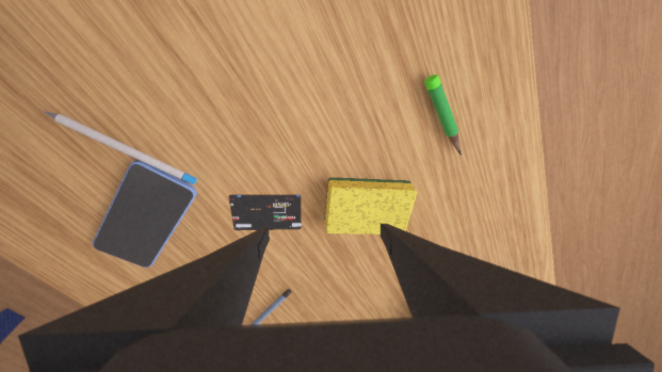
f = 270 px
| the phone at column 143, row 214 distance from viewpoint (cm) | 31.7 |
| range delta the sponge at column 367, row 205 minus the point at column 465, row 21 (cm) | 6.4 |
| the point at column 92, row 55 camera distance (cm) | 23.9 |
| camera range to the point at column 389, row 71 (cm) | 26.7 |
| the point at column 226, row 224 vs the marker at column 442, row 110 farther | point at column 226, row 224 |
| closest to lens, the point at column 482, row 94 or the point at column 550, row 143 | point at column 482, row 94 |
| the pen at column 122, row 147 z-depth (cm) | 27.5 |
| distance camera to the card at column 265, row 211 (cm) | 33.8 |
